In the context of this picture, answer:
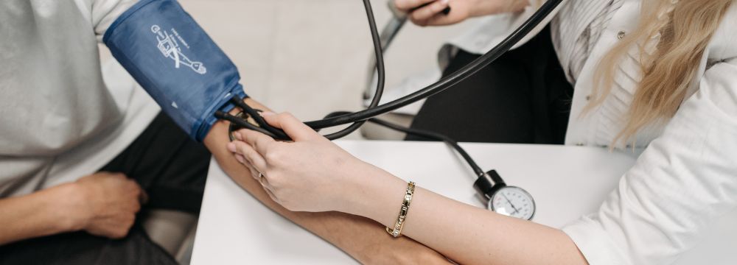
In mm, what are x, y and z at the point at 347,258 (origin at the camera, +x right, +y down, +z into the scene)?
(-29, 171, 667)

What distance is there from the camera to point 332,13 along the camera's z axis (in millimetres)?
1883

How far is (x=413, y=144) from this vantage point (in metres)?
0.76

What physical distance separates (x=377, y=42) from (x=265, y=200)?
0.28 m

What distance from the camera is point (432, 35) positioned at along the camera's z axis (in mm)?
1855

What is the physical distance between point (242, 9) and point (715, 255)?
1.65m

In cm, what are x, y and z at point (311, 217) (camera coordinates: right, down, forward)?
(-8, 12, 68)

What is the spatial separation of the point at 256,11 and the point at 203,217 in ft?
4.41

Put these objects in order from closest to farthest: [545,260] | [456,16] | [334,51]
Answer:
[545,260], [456,16], [334,51]

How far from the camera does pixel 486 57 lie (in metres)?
0.64

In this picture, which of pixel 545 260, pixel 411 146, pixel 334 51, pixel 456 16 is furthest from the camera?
pixel 334 51

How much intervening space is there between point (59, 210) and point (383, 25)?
130cm

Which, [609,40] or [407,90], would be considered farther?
[407,90]

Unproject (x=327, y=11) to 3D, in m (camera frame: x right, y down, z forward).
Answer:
(-0.16, -0.47, 1.89)

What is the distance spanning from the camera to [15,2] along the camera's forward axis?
25.3 inches

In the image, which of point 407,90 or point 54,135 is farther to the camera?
point 407,90

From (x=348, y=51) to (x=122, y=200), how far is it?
1.07m

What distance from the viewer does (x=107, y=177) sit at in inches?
34.9

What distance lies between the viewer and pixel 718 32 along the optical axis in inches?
23.9

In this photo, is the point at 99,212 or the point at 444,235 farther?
the point at 99,212

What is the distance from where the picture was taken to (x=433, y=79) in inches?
42.3

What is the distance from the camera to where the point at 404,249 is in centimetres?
66

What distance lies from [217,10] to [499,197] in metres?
1.49
